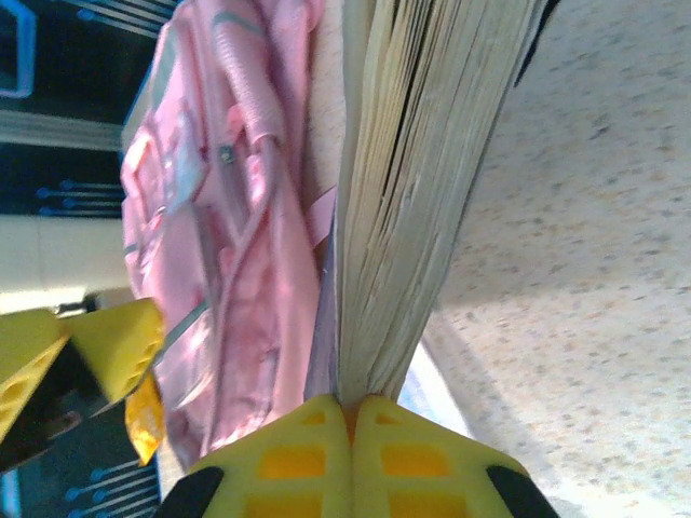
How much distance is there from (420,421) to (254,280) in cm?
20.9

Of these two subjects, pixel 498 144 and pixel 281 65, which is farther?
pixel 281 65

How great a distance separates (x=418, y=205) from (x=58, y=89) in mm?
850

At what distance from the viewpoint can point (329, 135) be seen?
0.299m

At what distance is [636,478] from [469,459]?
0.477 ft

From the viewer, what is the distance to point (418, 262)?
0.092 m

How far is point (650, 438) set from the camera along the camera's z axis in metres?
0.158

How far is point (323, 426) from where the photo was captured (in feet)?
0.251

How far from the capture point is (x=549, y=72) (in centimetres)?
17.9

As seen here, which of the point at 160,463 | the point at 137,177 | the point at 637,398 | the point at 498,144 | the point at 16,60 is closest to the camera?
the point at 637,398

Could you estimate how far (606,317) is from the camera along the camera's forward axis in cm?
16.7

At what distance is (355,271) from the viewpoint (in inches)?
3.46

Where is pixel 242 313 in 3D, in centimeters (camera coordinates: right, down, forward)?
(-6.7, 3.2, 27.2)

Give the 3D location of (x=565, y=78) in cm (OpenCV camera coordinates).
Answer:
(9.1, -7.7, 17.4)

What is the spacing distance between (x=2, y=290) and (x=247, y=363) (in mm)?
459

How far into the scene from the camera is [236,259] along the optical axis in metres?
0.264

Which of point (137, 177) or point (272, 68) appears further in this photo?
point (137, 177)

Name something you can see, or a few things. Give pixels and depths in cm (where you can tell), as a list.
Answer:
- bag (232, 259)
- book (421, 162): 8.7 cm
